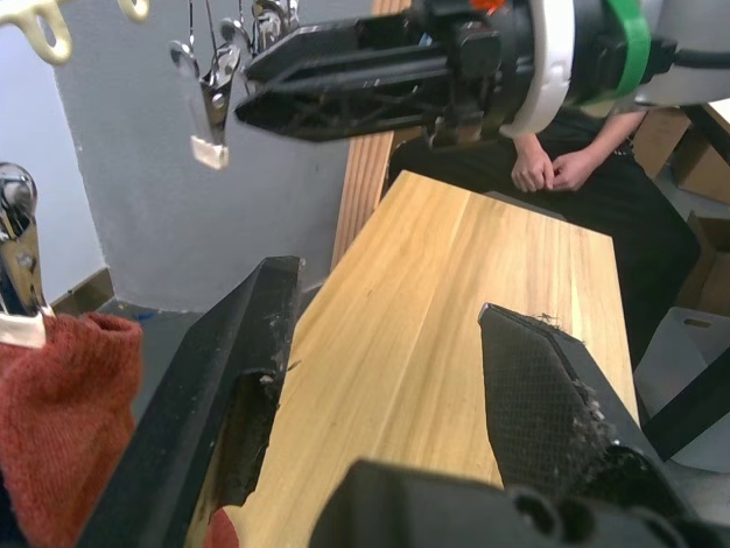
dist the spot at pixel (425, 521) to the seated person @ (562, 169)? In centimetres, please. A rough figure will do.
About 95 cm apart.
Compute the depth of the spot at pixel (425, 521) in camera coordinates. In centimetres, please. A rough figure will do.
About 4 cm.
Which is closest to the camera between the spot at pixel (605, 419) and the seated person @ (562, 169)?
The spot at pixel (605, 419), it seems.
